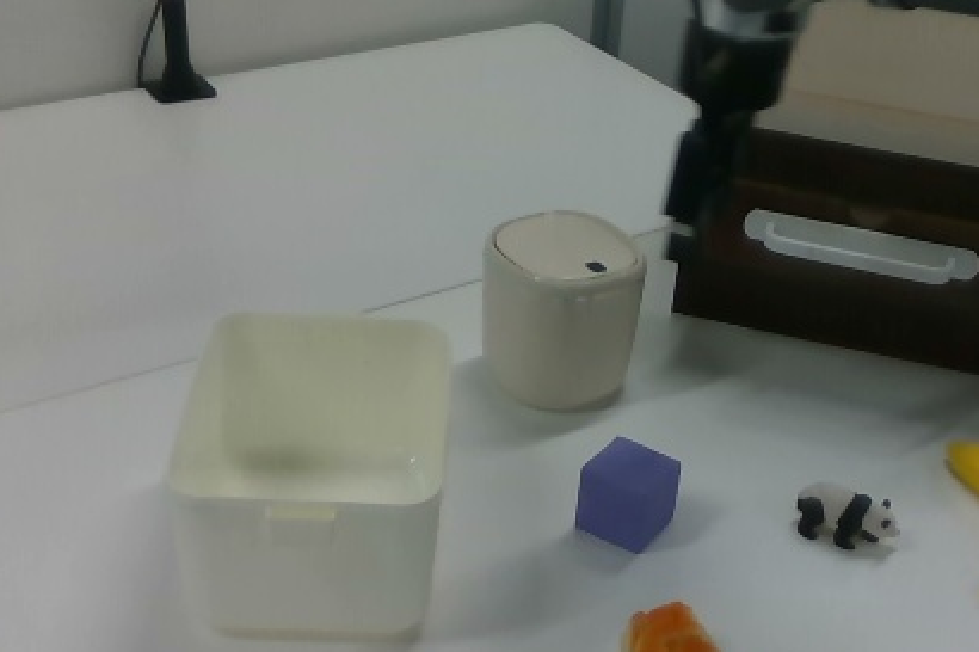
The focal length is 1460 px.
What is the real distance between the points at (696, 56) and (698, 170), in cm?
7.7
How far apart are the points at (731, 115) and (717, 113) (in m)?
0.013
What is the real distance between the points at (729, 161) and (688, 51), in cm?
8.0
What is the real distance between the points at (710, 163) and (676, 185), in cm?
2.8
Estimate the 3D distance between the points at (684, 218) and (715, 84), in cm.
9.5
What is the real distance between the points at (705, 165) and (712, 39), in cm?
8.3
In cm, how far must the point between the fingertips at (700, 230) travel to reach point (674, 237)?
5.2
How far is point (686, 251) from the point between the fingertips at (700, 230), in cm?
5.7
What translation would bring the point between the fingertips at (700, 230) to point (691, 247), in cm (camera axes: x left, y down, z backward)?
1.1, 1.7, 5.5
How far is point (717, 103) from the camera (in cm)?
98.5
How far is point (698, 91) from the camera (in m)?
0.990
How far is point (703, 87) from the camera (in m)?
0.985
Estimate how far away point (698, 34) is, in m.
0.974
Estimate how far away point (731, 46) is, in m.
0.989
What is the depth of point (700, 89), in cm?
98.7
